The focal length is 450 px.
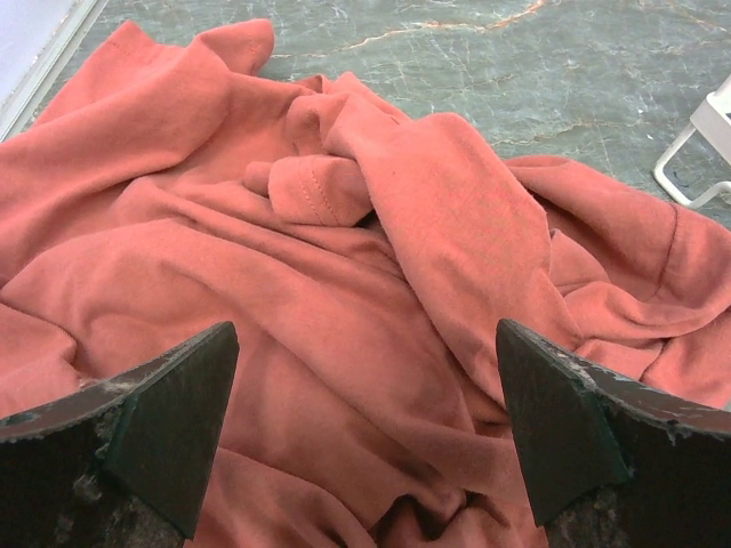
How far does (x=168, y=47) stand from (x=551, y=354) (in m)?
0.325

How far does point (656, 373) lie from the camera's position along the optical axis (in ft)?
0.593

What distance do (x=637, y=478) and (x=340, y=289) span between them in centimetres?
12.1

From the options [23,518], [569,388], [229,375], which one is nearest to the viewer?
[23,518]

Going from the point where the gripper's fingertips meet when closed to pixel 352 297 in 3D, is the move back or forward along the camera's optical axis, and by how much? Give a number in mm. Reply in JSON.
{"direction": "forward", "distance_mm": 23}

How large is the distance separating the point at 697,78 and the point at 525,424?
330mm

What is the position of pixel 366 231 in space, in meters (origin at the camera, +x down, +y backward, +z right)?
(-0.018, -0.190, -0.003)

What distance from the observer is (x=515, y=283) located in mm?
162

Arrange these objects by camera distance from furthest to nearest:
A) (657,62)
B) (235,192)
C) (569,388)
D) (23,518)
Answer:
(657,62) > (235,192) > (569,388) > (23,518)

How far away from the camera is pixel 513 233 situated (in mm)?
161

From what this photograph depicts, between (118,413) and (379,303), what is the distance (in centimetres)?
10.4

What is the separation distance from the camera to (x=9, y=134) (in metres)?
0.281

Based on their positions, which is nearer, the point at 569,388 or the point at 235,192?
the point at 569,388

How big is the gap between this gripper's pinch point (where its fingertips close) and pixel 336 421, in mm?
33

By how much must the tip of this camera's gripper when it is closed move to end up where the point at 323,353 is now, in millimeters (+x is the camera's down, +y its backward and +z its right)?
(10, -11, -15)

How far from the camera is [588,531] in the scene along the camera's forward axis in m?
0.088

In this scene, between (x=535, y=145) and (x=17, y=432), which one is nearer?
(x=17, y=432)

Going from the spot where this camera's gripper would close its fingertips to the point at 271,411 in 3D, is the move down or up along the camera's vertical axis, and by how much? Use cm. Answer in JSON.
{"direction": "down", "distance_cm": 2.9}

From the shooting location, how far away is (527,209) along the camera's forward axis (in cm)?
16.2

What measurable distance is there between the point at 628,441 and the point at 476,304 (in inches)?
3.44

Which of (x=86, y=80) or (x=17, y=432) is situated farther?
(x=86, y=80)

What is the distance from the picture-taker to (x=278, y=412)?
155 millimetres

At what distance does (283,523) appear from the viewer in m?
0.138

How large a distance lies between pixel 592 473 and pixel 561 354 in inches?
1.30

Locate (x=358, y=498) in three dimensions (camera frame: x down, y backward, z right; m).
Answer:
(0.075, -0.147, -0.005)

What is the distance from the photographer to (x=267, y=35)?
10.32 inches

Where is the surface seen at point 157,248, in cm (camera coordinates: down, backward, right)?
(-1.1, -18.7, -9.1)
